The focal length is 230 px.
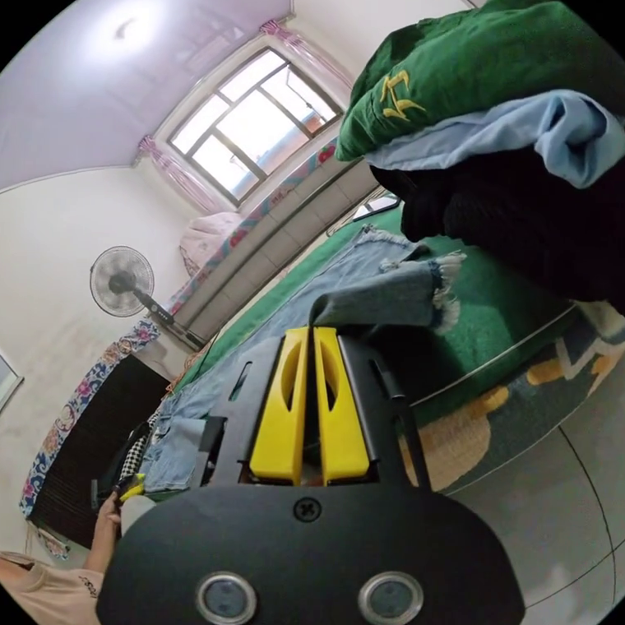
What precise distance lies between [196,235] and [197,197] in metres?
1.008

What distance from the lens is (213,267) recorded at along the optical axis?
1.951 meters

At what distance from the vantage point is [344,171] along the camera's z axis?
60.83 inches

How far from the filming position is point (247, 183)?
11.823ft

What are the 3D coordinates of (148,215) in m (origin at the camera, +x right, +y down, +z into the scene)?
(-2.535, -1.552, 2.915)

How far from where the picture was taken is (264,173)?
11.512ft

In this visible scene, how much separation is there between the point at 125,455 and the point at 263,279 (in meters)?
1.667

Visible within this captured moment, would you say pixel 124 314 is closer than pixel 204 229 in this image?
Yes

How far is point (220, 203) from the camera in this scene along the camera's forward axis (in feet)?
11.636

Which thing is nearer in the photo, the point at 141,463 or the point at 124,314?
the point at 141,463

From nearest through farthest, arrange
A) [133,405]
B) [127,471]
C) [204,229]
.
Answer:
[127,471] → [133,405] → [204,229]

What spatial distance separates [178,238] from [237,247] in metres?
2.141

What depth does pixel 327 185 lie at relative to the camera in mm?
1602

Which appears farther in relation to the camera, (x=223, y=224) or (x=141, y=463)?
(x=223, y=224)

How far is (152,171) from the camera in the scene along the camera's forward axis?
3.156 metres

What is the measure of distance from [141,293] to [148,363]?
2.262ft

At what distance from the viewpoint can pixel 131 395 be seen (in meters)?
1.484

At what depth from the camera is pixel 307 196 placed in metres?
1.648

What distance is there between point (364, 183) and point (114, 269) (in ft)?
6.748

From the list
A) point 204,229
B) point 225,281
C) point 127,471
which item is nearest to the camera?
point 127,471

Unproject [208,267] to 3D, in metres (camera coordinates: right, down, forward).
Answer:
(-0.934, -0.415, 1.947)

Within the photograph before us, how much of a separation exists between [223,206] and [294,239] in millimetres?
2482

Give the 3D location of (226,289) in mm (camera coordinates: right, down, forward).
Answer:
(-800, -220, 2066)
